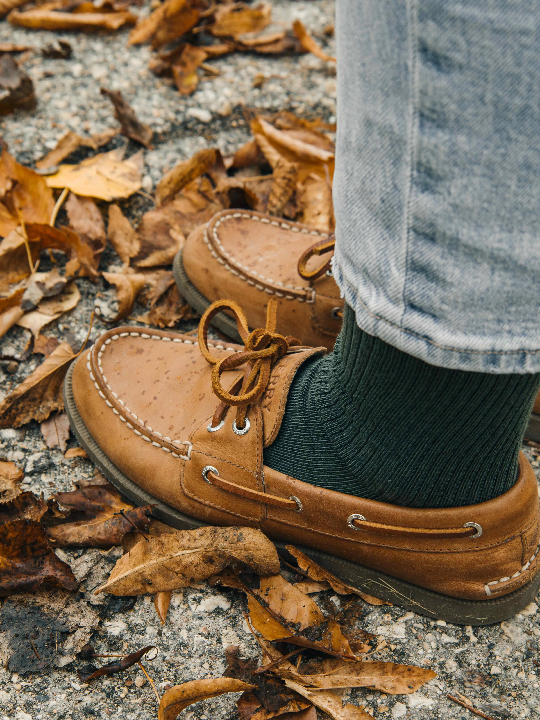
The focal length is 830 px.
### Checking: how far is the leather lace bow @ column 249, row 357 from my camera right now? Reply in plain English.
The camera is 41.5 cm from the leather lace bow @ column 249, row 357.

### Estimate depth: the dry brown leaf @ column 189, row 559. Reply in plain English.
Somewhere near 41.7 cm.

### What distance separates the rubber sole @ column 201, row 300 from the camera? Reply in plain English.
It's roughly 53.7 cm from the lens.

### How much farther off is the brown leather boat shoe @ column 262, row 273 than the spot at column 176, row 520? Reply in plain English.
The brown leather boat shoe @ column 262, row 273 sits 7.2 cm further back.

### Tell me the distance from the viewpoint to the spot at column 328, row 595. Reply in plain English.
About 42.4 cm from the camera.

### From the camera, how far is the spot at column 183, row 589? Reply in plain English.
42.4 cm or so.

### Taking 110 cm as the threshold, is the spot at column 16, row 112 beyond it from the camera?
nope

